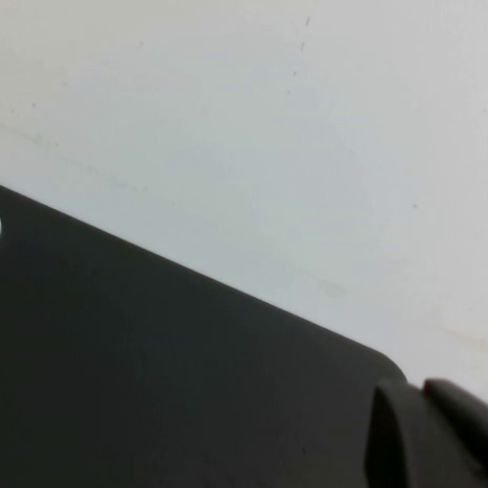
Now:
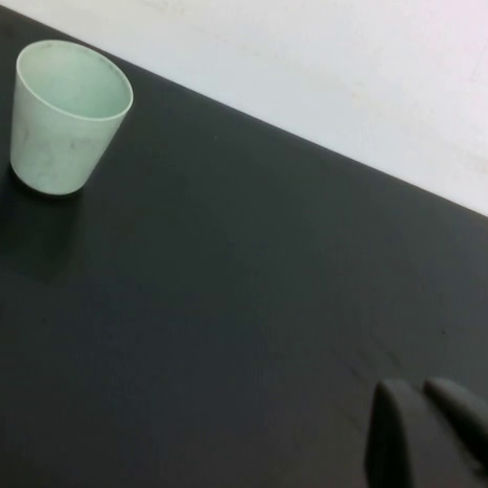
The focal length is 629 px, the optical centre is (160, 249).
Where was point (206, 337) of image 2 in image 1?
[70, 468]
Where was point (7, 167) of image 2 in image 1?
out of view
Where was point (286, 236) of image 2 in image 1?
[154, 358]
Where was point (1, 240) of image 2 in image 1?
out of view
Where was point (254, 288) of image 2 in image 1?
[121, 413]
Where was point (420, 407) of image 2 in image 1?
on the gripper
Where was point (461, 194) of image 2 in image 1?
[313, 313]
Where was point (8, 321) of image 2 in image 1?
out of view
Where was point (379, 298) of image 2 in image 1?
[241, 417]
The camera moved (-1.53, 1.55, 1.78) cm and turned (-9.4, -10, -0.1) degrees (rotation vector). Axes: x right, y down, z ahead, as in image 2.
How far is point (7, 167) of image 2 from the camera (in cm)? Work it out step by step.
Match in image 1: out of view, so can't triangulate
Depth ≈ 46.5 cm
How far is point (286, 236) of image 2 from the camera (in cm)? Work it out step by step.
Match in image 1: (154, 358)
Lens distortion: small
Corrected for the turn = (154, 358) rotated by (9.4, 10, 0.1) degrees = (264, 254)
Parallax in x = 264 − 286 = -22 px
Pixels from centre = 264 − 160 = 104 px
Depth = (focal length × move right − pixels from centre × move ahead) / parallax = (629 × (-1.53) − 104 × 1.78) / (-22) = (-962.37 − 185.12) / (-22) = -1147.49 / (-22) = 52.2 cm
